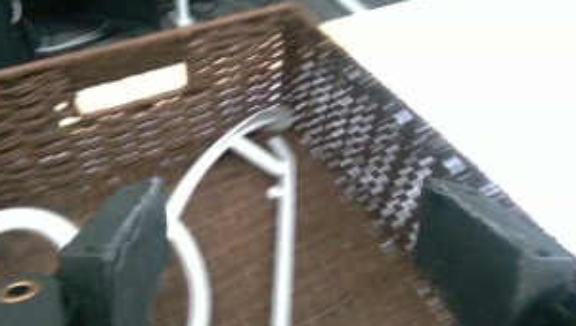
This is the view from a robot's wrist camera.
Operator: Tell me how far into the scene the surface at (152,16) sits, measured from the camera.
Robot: Around 1597 mm
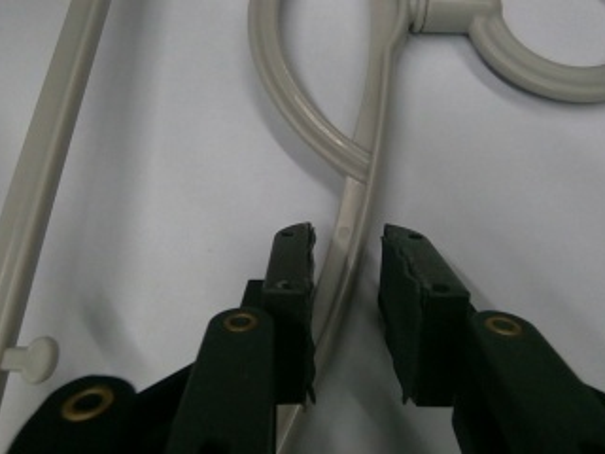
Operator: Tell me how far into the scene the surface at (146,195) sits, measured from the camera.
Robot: Around 132 mm
